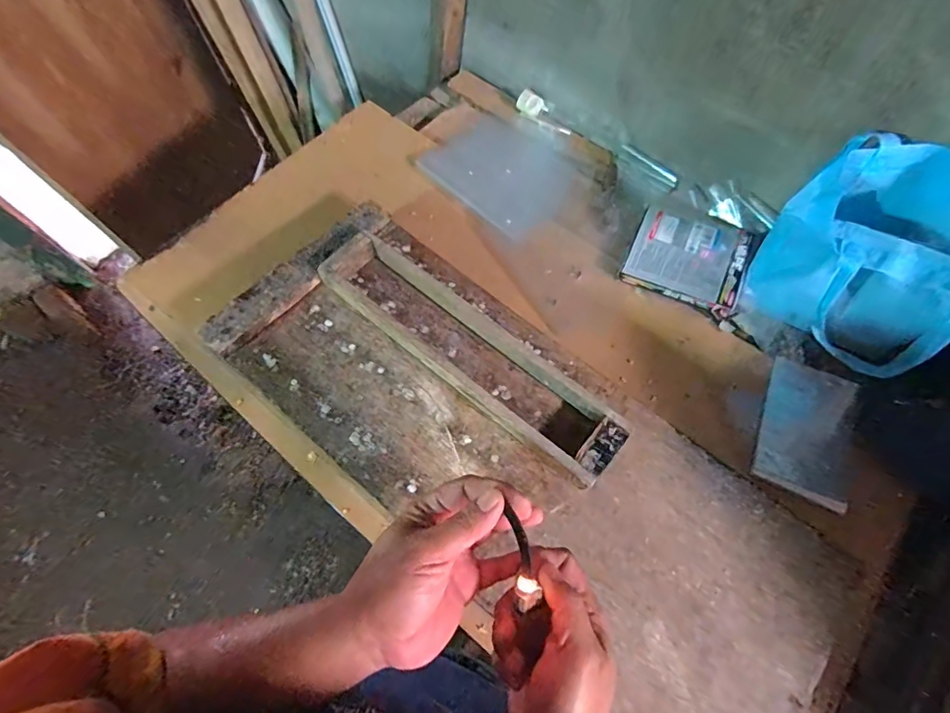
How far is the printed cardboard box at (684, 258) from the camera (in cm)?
72.3
